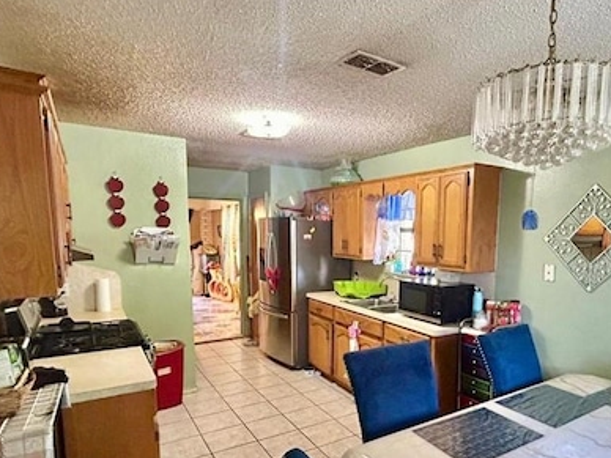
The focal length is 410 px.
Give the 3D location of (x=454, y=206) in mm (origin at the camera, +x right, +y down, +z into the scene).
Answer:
(1187, -167, 3099)

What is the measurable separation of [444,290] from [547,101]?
2.09 meters

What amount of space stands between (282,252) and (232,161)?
1391mm

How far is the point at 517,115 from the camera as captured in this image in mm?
1260

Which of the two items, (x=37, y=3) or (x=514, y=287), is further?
(x=514, y=287)

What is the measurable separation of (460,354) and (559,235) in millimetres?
1151

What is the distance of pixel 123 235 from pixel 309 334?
6.67ft

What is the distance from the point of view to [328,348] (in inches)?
162

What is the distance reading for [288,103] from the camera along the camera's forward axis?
9.35 feet

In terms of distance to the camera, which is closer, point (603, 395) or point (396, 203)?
point (603, 395)

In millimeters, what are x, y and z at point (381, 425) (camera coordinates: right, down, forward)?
(344, 884, 1690)

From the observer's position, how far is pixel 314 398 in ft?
12.1

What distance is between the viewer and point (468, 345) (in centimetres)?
287

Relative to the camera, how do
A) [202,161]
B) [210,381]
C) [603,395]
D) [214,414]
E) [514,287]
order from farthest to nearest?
[202,161], [210,381], [214,414], [514,287], [603,395]

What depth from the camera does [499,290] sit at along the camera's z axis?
3033 mm

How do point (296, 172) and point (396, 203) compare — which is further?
point (296, 172)

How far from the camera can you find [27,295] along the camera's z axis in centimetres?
165

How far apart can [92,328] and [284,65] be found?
1.95 metres

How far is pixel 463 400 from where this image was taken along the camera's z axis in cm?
287

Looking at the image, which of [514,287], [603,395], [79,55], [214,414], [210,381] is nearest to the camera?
[603,395]

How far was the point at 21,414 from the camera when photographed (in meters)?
1.48

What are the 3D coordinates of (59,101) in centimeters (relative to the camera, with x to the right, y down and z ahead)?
(-153, -78, 313)

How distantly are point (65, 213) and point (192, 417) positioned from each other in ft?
6.34
